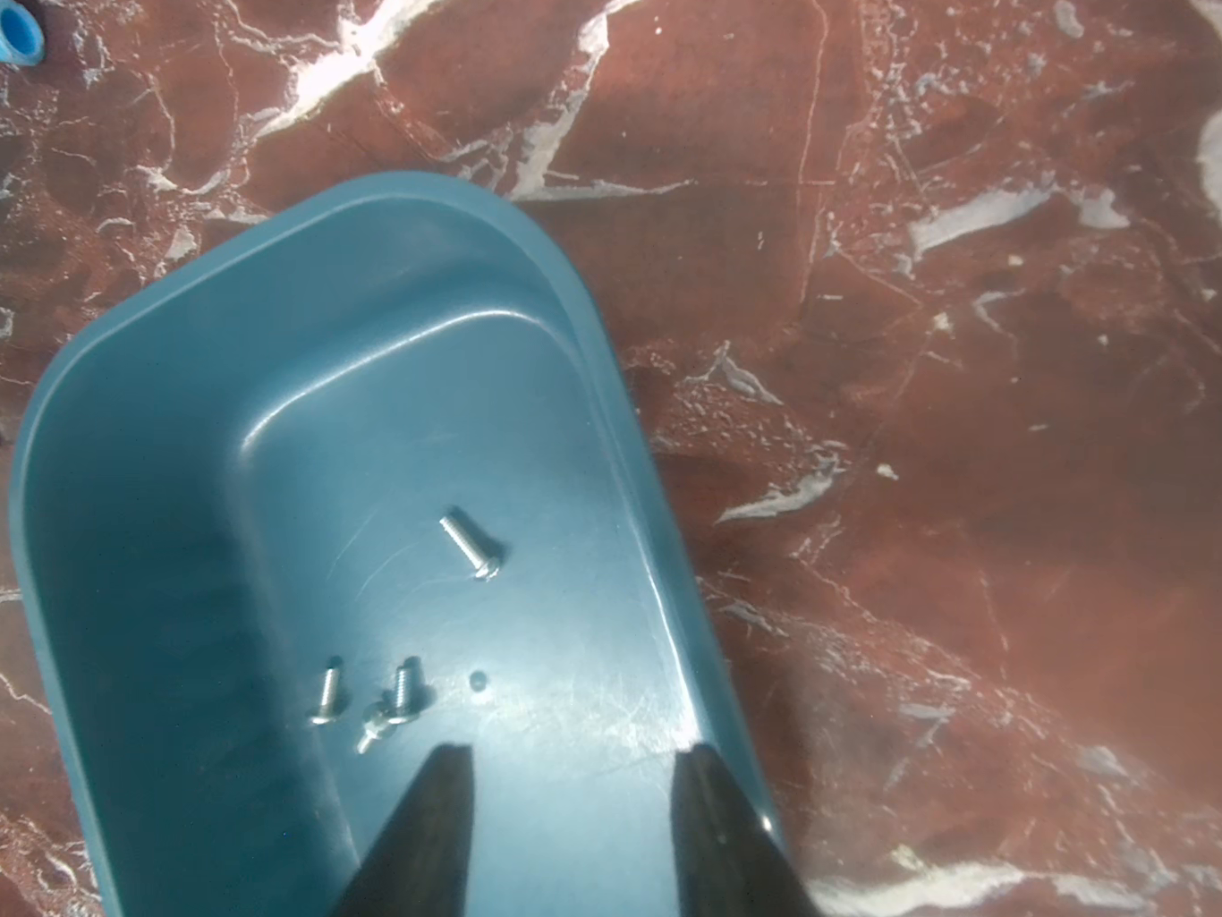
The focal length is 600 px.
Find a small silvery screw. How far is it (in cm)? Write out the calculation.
Position in the image: (479, 552)
Opposite edges: (450, 512), (493, 577)
Apparent size = sqrt((493 - 450)^2 + (577 - 512)^2) = 78 px
True size ≈ 2.4 cm
Depth = focal length * true size / apparent size = 600 * 2.4 / 78 = 18.5 cm
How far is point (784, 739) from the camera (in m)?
0.18
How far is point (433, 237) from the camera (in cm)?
14.8
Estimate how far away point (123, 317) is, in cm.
14.8
